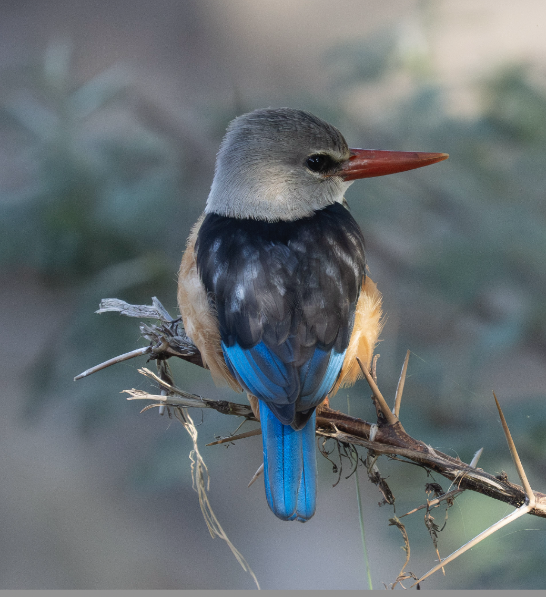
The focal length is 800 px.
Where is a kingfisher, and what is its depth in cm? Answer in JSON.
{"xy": [285, 281], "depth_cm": 28.7}
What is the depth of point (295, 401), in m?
0.267
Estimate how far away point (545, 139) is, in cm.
40.6
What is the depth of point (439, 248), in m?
0.410
